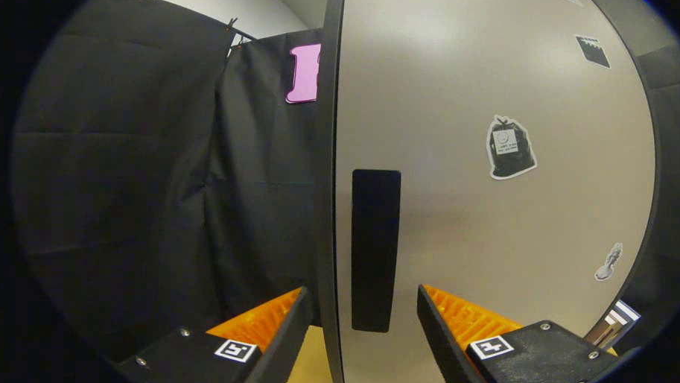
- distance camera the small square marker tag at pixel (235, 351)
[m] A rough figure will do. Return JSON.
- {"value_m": 0.07}
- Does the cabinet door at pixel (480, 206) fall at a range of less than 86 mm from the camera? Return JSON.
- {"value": false}
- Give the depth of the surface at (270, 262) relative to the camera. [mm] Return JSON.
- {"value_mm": 1016}
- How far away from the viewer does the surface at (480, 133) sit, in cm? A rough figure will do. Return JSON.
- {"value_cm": 15}
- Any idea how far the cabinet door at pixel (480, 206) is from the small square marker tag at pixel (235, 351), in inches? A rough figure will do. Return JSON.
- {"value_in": 7}
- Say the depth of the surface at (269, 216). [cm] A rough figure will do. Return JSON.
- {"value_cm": 101}
